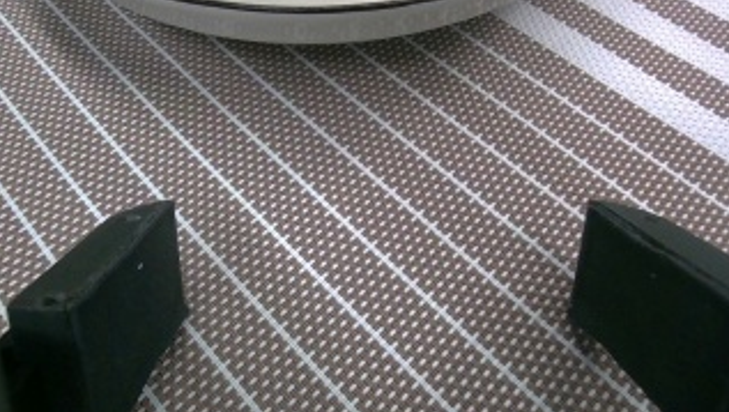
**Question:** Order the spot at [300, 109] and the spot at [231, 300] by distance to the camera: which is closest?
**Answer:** The spot at [231, 300]

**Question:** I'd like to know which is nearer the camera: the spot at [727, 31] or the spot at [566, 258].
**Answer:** The spot at [566, 258]

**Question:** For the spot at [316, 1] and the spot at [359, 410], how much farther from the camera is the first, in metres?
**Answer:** 0.039 m

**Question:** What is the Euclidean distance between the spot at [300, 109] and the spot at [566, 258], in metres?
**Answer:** 0.070 m

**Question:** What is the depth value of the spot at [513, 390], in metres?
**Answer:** 0.095 m

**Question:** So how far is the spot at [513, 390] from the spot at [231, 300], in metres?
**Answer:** 0.057 m

